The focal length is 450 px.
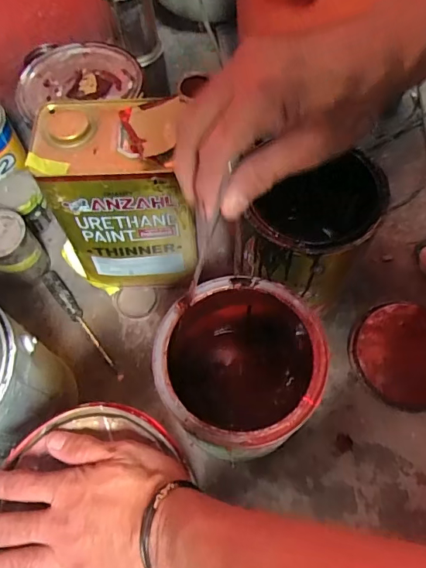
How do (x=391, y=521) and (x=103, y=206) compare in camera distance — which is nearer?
(x=103, y=206)

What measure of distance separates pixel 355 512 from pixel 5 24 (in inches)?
32.17

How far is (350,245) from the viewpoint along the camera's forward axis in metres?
0.464

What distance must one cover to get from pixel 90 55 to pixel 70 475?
494 mm

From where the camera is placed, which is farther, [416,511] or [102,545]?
[416,511]

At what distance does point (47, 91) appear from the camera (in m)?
0.547

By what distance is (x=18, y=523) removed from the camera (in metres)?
0.327

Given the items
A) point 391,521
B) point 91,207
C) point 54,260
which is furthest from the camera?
point 54,260

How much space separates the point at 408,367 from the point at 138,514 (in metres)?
0.422

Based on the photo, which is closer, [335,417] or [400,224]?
[335,417]

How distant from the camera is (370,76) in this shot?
26.4 centimetres

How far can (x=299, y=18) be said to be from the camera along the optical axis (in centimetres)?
59.7

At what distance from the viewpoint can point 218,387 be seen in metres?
0.578

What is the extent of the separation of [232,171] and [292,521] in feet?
0.650

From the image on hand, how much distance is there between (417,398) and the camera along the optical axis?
588 mm

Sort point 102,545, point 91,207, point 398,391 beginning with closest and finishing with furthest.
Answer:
point 102,545
point 91,207
point 398,391

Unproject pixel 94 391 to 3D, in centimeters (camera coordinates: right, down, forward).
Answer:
(-15.8, 14.3, 60.4)

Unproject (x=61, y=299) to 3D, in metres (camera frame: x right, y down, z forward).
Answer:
(-0.210, 0.021, 0.628)

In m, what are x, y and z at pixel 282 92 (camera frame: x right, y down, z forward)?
(0.039, -0.108, 0.256)

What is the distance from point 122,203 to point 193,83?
0.369 m

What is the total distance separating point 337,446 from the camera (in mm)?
570

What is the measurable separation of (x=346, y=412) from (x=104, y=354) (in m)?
0.330

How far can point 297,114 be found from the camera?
10.28 inches
